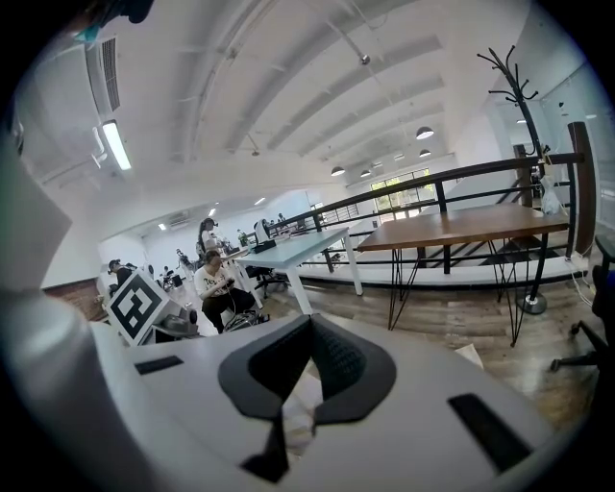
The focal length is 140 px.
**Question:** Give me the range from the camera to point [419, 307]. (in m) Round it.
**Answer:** 1.0 m

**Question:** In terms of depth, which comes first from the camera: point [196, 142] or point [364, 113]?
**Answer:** point [196, 142]

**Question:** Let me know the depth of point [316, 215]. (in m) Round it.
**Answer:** 1.9 m

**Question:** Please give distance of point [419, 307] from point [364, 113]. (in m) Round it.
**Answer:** 5.1 m

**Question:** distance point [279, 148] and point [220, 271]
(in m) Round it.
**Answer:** 4.7 m

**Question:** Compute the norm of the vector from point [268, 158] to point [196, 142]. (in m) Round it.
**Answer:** 2.4 m

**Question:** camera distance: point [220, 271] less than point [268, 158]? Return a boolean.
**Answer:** true

